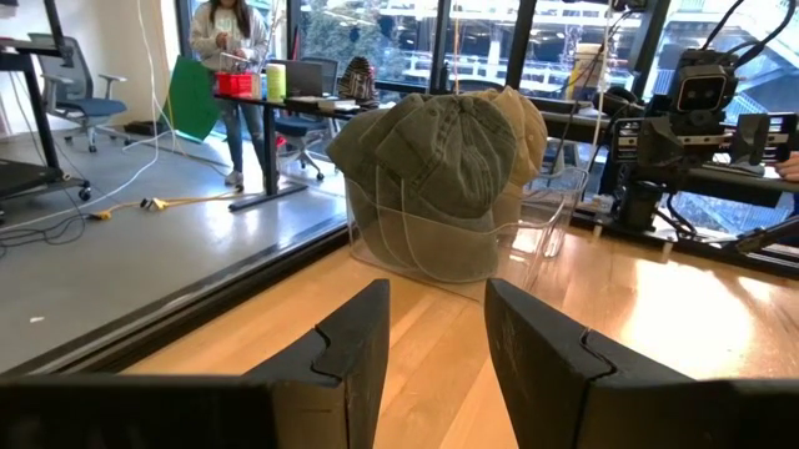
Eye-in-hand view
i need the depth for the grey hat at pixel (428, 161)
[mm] 451
